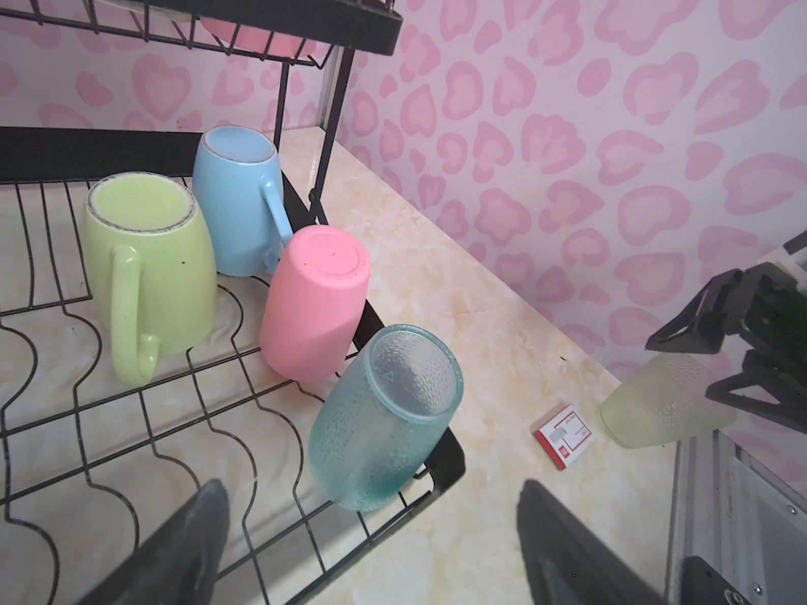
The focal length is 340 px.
Printed on a clear overhead transparency and flipped over, which side of the teal tumbler located at (386, 417) would the blue mug located at (235, 206) show up on, right or left?
Answer: right
Which way would a fan aimed from the teal tumbler located at (386, 417) at the yellow-green mug located at (148, 263) push the air, right or left as seen by the camera?
Answer: left
Swinging the camera right or left: which one points it more at the yellow-green mug located at (148, 263)?
Answer: left
When laying out callouts, which side of the pink tumbler located at (311, 307), left or right, is farther from the gripper?
Answer: left
